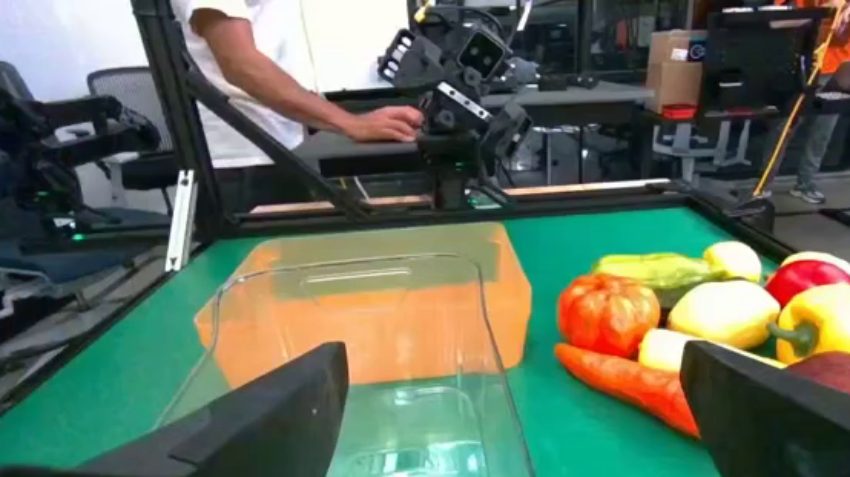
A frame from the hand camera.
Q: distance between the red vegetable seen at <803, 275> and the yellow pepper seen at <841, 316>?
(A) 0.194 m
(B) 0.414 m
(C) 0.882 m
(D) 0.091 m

D

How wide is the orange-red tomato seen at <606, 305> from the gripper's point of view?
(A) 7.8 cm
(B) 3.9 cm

A

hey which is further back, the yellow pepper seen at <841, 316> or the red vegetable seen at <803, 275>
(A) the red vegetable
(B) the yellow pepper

A

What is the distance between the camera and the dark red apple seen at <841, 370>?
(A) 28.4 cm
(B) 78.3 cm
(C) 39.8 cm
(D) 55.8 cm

A

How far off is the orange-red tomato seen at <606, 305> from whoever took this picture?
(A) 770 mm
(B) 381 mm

B

